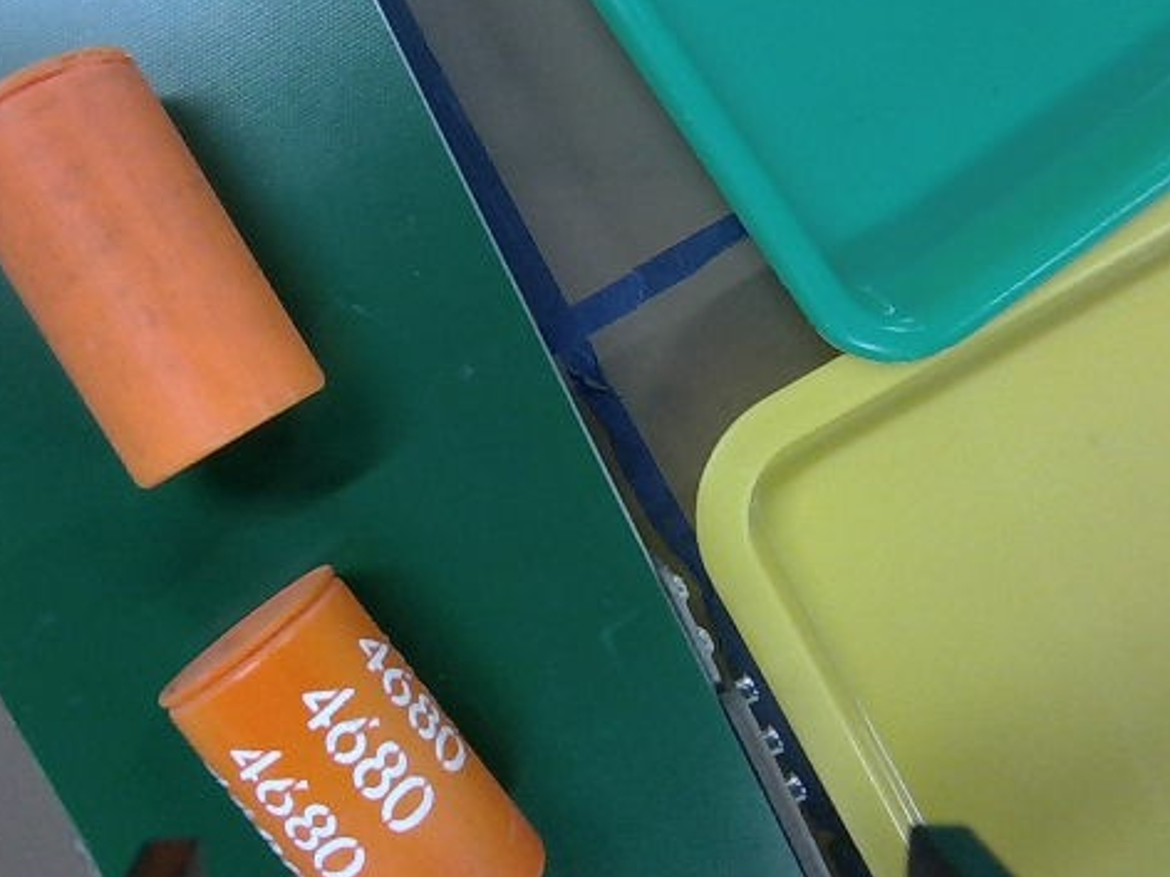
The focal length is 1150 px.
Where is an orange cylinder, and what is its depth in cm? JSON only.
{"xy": [301, 709], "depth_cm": 23.2}
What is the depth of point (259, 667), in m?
0.230
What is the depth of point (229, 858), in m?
0.271
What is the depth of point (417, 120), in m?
0.258
